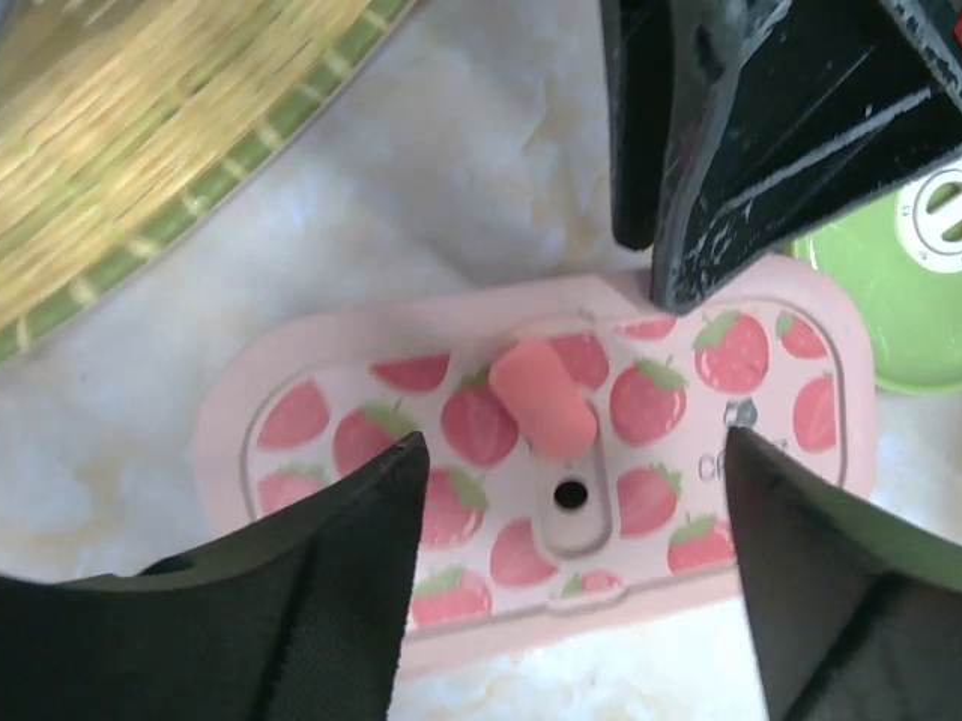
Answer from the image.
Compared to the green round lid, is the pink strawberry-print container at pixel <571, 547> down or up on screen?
down

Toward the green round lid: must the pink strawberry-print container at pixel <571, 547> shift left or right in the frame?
right

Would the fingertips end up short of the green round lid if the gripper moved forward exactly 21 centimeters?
nope

